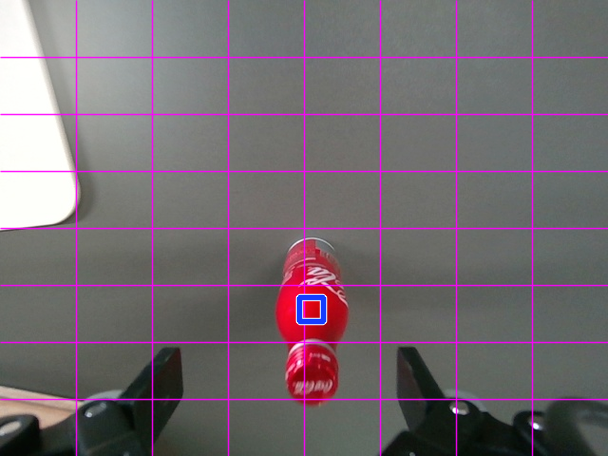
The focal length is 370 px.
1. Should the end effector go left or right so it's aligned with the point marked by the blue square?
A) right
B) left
A
